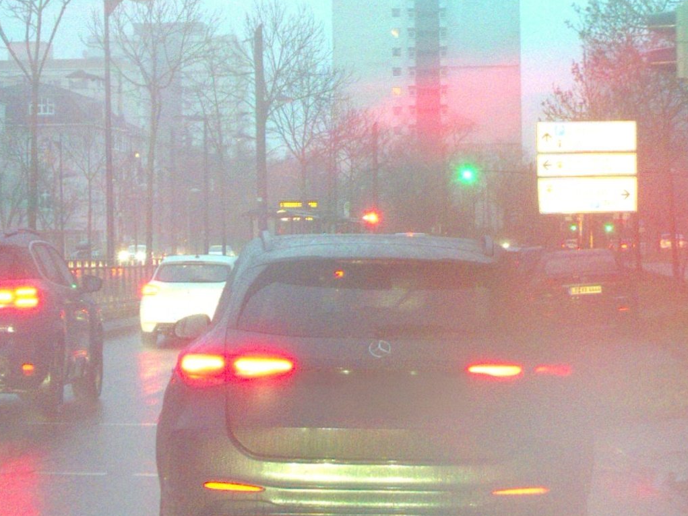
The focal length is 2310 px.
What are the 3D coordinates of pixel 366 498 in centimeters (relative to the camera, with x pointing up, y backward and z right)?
(-93, -898, 9)

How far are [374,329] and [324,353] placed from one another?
22cm

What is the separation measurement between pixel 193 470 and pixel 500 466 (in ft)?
3.92

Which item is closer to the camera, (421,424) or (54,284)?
(421,424)

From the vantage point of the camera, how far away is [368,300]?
901 cm

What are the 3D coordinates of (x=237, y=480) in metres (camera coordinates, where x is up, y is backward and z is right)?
(-0.86, -8.96, -0.41)

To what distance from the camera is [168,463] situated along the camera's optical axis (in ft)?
29.4

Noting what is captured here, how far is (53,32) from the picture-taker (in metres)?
40.6

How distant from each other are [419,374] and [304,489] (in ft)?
2.07

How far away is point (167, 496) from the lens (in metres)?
8.93

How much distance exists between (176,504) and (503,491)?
1.27 m

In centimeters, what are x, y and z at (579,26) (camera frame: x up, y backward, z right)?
(632, -6341, 646)

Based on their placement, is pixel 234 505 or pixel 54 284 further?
pixel 54 284

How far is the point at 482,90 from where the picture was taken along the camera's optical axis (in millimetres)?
63828

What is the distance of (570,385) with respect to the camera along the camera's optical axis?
905cm

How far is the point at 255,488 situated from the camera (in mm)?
8951

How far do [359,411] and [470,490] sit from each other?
531 mm

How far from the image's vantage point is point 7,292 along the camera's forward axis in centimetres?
1929

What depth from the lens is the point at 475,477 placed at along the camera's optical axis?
8.95m

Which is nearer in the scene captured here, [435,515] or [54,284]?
[435,515]

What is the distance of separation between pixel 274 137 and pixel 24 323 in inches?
419
